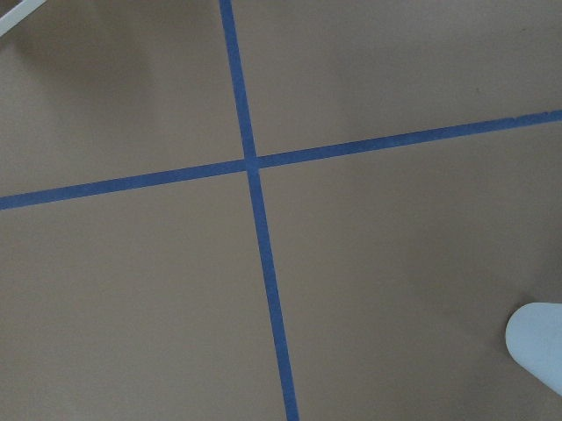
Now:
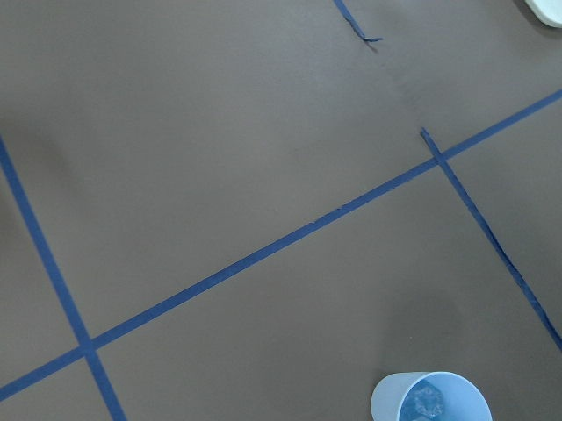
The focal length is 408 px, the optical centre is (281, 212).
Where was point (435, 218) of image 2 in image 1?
out of view
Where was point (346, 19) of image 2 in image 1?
out of view
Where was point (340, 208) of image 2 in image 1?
[548, 113]
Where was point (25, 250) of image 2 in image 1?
[215, 42]
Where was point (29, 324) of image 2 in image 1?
[201, 120]
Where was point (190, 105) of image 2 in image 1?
out of view
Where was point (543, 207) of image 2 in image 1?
out of view
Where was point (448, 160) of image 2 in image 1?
out of view
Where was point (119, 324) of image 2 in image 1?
[287, 152]
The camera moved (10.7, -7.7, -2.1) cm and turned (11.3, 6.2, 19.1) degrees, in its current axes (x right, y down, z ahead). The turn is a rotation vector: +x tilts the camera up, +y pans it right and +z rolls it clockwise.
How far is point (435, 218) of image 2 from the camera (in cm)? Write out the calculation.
Match in image 1: out of view, so can't triangulate
Depth by eye ≈ 43.6 cm
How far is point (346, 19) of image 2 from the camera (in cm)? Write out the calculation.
Match in image 1: out of view, so can't triangulate
Depth by eye ≈ 48.6 cm
